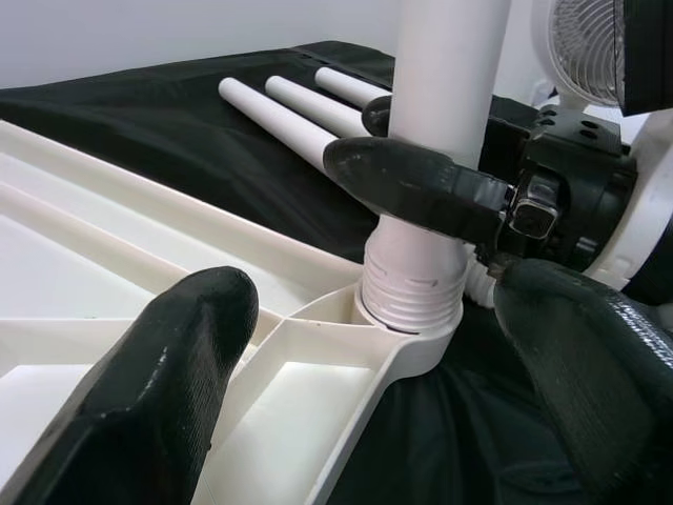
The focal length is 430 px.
**Question:** Compute the norm of the vector from pixel 455,136 to pixel 181,285. [mm] Leave out the unit.
**Answer:** 105

**Question:** I need to know if pixel 404,187 is closer than 300 millimeters to the camera.
**Answer:** Yep.

**Question:** From this vantage point, how far off is pixel 455,136 in mm? Leave out the unit.
**Answer:** 147

**Question:** What's the depth to pixel 528,239 in mm? Leave out the unit.
**Answer:** 143

**Question:** Tell me the distance from the viewpoint to pixel 399,273. [mm] Leave out the unit.
**Answer:** 181

